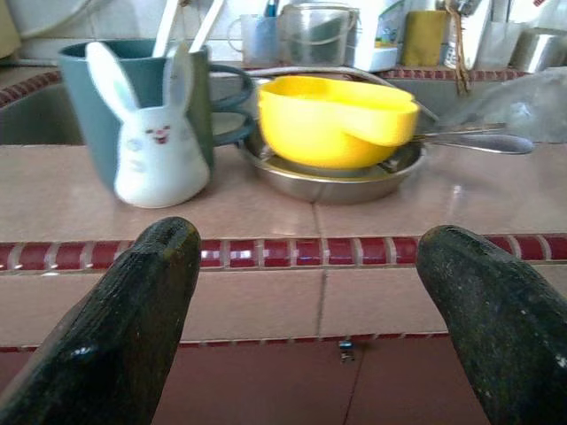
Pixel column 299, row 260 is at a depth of 21 centimetres.
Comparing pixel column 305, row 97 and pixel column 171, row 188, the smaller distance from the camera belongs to pixel column 171, row 188.
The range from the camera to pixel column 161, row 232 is 9 centimetres.
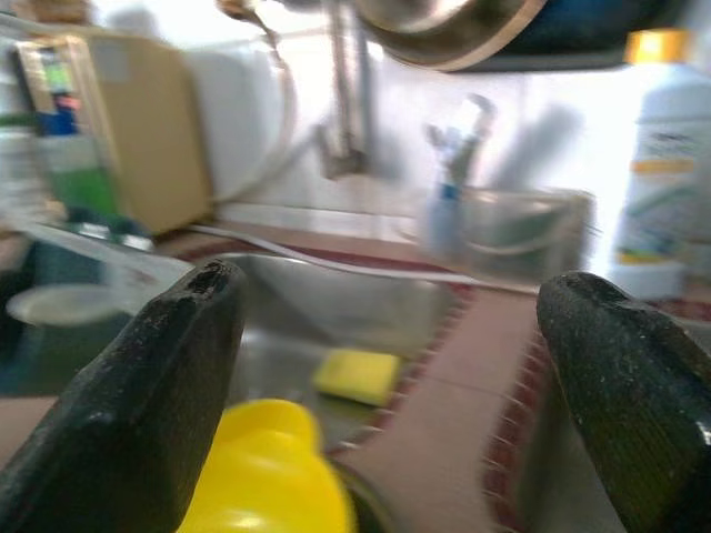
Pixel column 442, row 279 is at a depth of 49 centimetres.
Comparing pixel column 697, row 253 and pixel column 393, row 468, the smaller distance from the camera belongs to pixel column 393, row 468.
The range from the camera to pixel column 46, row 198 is 79 centimetres.
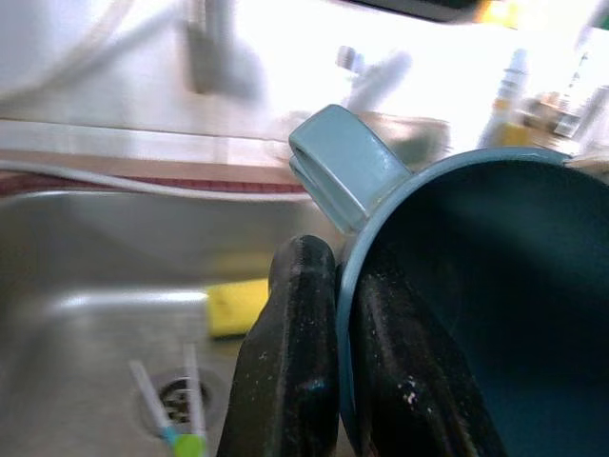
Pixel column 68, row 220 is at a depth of 41 centimetres.
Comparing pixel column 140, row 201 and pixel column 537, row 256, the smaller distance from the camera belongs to pixel column 537, row 256.
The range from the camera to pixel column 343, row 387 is 7 centimetres.
